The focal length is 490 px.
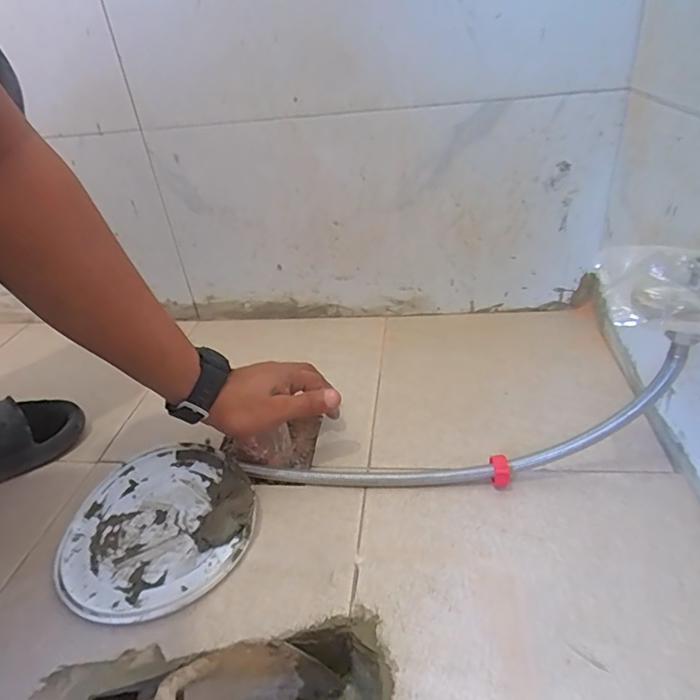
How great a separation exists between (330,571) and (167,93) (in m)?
0.607

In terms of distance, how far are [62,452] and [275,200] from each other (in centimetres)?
41.6

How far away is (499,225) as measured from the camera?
2.141 ft

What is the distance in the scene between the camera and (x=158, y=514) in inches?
18.12

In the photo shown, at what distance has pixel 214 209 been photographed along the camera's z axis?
0.709 meters

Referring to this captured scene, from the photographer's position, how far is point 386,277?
71.7 cm

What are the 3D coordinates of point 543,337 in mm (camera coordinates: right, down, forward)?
(263, -17, 667)

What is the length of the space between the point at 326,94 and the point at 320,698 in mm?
626

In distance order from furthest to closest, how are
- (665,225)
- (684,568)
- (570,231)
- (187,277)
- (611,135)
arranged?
(187,277) > (570,231) > (611,135) > (665,225) > (684,568)

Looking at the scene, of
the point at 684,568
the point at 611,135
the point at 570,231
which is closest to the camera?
the point at 684,568

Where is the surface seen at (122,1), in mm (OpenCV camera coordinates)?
(-274, -419, 591)

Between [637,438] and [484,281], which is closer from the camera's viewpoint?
[637,438]

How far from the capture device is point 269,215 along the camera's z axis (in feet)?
2.298

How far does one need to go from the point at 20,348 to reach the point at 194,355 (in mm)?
550

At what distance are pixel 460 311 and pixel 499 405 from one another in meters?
0.208

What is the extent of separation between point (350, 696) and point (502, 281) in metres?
0.525

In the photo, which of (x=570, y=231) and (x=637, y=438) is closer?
(x=637, y=438)

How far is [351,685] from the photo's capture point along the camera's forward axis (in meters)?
0.375

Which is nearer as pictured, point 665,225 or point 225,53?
point 665,225

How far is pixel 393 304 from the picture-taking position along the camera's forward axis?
0.738m

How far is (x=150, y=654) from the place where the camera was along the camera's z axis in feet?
1.175

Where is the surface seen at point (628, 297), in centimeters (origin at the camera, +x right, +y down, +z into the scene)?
(19.9, -3.7, 35.1)

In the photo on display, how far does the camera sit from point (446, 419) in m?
0.540
